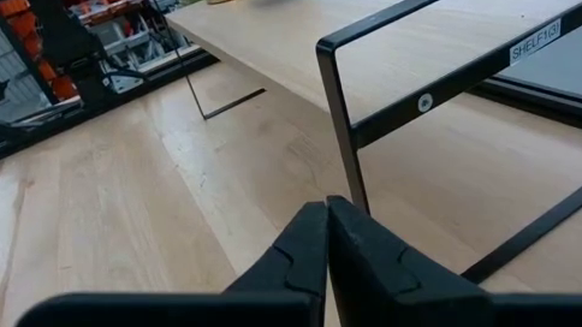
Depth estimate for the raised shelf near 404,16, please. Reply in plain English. Depth: 14cm.
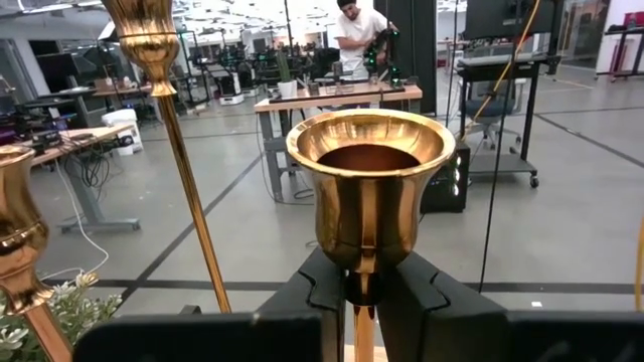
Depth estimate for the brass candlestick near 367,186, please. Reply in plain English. Depth: 7cm.
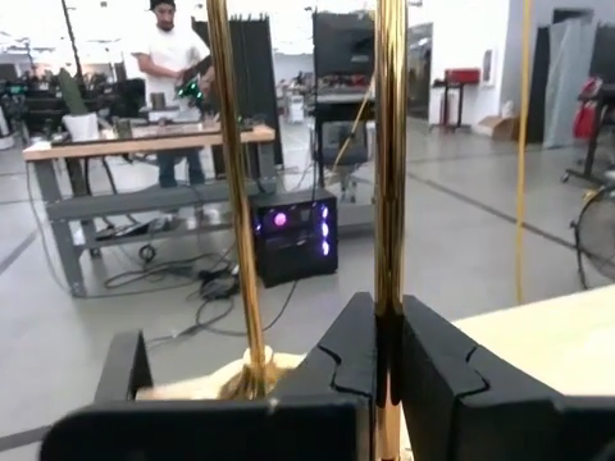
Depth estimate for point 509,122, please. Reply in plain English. Depth: 627cm.
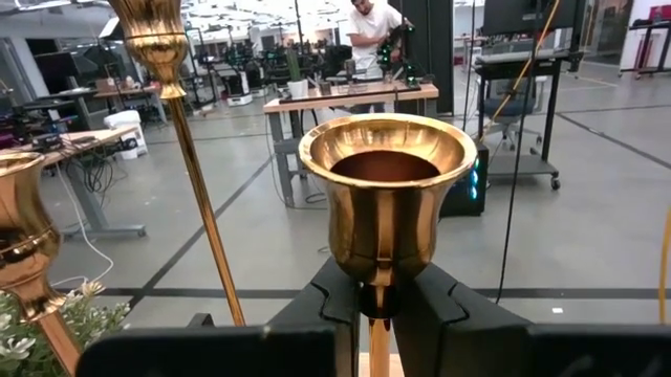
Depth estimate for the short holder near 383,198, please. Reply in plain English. Depth: 7cm.
